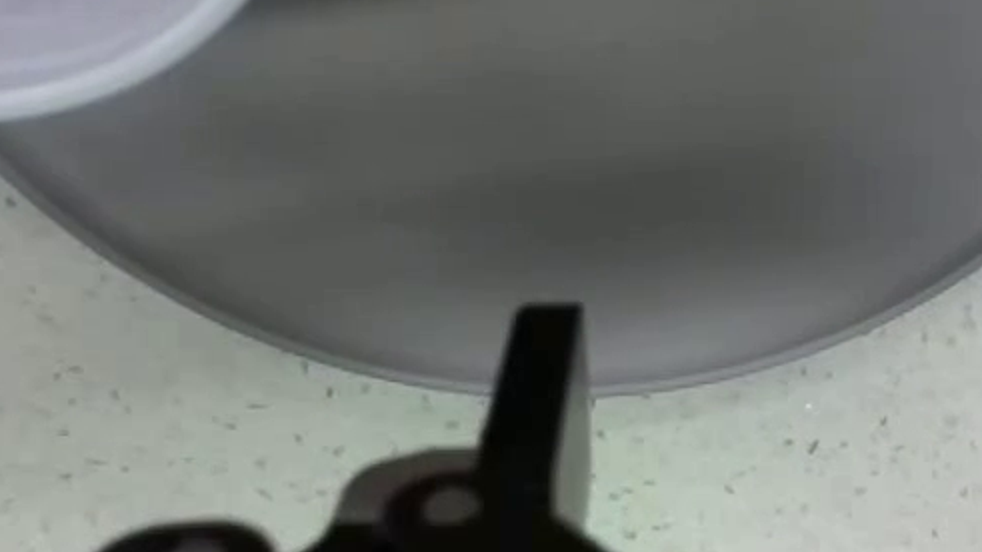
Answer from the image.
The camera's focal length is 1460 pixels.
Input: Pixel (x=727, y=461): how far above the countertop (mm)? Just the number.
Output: 0
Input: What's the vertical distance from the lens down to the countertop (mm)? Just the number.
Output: 274
